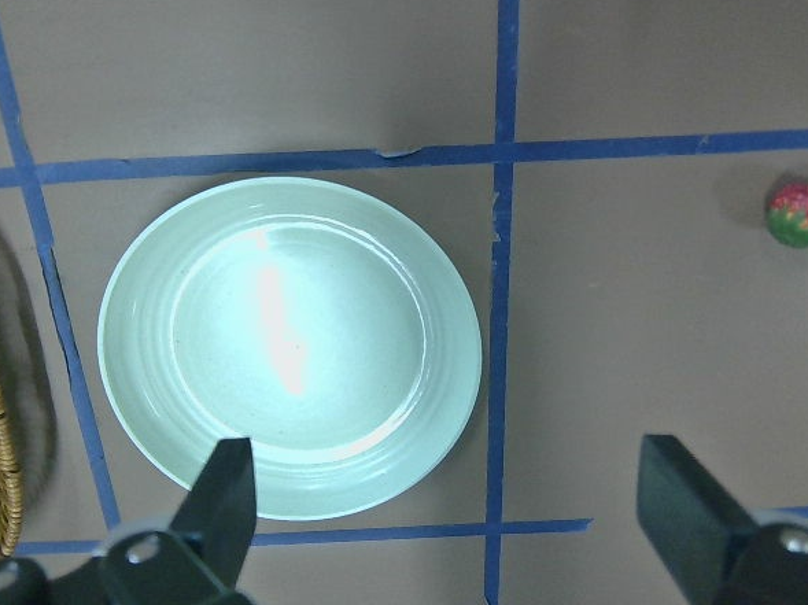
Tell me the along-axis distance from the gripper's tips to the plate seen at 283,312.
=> 0.183 m
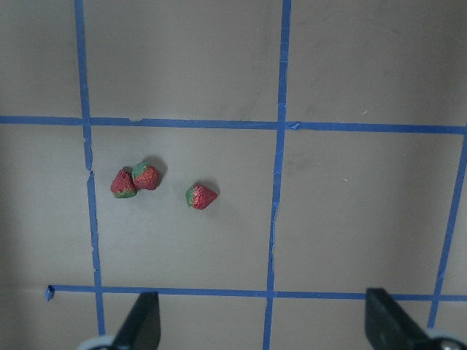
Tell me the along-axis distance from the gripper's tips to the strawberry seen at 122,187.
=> 0.253 m
